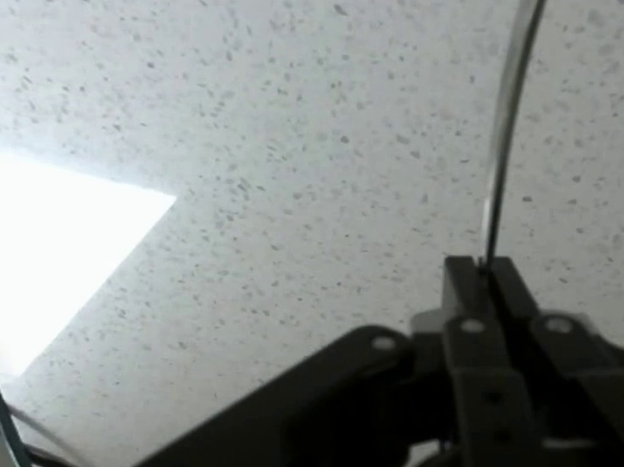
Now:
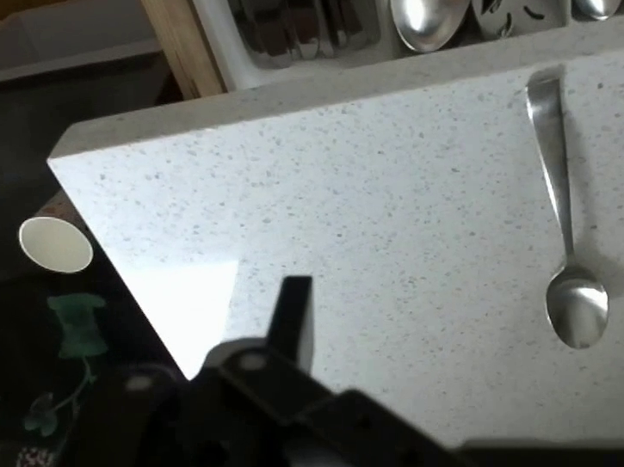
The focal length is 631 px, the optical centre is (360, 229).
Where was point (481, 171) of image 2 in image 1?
[379, 30]
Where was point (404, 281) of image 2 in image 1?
[232, 185]
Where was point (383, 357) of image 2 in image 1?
[187, 295]
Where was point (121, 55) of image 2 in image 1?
out of view
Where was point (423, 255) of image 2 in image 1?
[265, 150]
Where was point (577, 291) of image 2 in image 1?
hidden
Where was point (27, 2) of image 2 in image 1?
out of view
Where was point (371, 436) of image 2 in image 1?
on the gripper
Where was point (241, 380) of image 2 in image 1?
on the gripper
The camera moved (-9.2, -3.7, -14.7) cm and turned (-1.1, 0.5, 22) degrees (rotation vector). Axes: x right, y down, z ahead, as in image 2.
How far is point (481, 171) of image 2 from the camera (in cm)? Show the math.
Same point in image 1: (379, 30)
Lens distortion: small
Corrected for the turn = (379, 30) rotated by (1.1, -0.5, -22) degrees = (295, 25)
Shift in x = 295 - 481 = -186 px
Pixels from centre = 295 - 360 = -65 px
Depth = (focal length * move right - pixels from centre * move ahead) / shift = (631 * (-9.2) - (-65) * (-14.7)) / (-186) = (-5805.2 - 955.5) / (-186) = -6760.7 / (-186) = 36.3 cm
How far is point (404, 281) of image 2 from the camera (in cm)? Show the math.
Same point in image 1: (232, 185)
Lens distortion: small
Corrected for the turn = (232, 185) rotated by (1.1, -0.5, -22) degrees = (217, 225)
Shift in x = 217 - 404 = -187 px
Pixels from centre = 217 - 360 = -143 px
Depth = (focal length * move right - pixels from centre * move ahead) / shift = (631 * (-9.2) - (-143) * (-14.7)) / (-187) = (-5805.2 - 2102.1) / (-187) = -7907.3 / (-187) = 42.3 cm
